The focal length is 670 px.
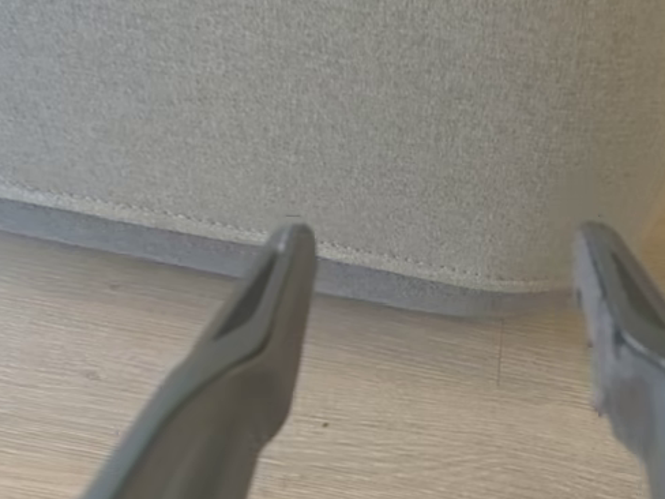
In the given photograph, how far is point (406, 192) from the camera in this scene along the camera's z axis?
30.9 cm

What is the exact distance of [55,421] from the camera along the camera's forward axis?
1.428 feet

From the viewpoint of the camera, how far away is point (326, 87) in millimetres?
275

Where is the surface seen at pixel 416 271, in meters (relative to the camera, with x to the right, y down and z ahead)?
(0.044, 0.012, 0.354)

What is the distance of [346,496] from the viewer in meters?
0.402

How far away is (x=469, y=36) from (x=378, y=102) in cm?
5.0

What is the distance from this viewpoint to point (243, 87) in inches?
11.28

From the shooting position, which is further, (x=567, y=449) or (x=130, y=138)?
(x=567, y=449)

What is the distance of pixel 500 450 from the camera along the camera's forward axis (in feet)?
1.365

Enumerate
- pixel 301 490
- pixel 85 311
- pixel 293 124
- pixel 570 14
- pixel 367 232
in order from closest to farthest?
pixel 570 14 → pixel 293 124 → pixel 367 232 → pixel 301 490 → pixel 85 311

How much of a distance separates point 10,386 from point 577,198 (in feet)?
1.159

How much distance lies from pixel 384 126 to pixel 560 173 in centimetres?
8.0

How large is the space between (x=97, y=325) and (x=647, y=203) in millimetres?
352

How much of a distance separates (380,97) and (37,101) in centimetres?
16.3

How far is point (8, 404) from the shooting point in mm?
443

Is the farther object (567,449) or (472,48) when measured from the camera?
(567,449)

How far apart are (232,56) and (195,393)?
21.9 cm

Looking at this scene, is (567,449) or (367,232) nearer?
(367,232)

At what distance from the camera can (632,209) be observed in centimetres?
31.1

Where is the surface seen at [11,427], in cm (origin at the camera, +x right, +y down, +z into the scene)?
(-18.1, 10.0, 43.5)

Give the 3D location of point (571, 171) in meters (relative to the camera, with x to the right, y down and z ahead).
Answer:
(0.104, -0.034, 0.280)

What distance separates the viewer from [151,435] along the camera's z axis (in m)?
0.076

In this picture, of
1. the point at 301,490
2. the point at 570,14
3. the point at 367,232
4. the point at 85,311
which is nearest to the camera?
the point at 570,14
